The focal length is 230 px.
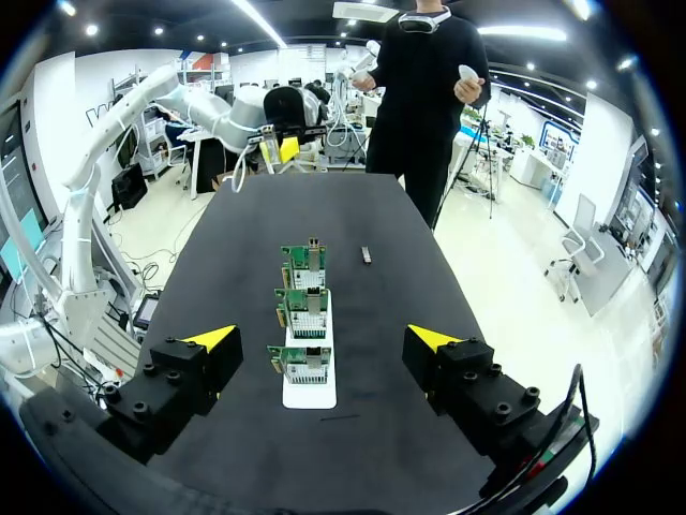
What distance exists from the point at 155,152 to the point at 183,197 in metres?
1.499

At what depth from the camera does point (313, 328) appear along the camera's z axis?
0.326 m

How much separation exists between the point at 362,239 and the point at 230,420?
0.475 metres

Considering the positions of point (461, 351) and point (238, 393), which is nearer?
point (461, 351)

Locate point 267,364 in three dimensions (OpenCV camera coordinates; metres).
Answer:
(-0.103, 0.185, 0.327)

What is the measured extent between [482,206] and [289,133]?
2734 millimetres

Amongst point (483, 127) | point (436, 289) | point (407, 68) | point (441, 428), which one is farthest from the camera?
point (483, 127)

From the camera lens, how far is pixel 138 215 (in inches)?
79.20

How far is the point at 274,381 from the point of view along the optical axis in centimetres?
30.5

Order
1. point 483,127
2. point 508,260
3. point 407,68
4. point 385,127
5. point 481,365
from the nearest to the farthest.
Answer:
point 481,365 < point 407,68 < point 385,127 < point 508,260 < point 483,127

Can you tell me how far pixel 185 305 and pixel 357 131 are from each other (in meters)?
2.518

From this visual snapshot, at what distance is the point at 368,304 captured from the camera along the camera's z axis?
0.418 meters

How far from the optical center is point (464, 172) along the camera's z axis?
9.110 ft

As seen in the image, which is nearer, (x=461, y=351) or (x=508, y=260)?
(x=461, y=351)

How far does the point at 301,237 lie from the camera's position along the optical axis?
1.821 feet

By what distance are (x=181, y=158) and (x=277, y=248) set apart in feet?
8.934

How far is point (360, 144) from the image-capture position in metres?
2.422

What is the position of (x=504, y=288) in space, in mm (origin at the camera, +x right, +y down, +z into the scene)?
(1376, 294, 1392)

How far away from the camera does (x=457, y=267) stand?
155.5cm

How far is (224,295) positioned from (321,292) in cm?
26.8

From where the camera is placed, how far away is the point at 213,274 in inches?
18.26

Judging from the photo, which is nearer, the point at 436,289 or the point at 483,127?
the point at 436,289

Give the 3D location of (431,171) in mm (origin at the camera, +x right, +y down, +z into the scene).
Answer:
(427, -338, 853)
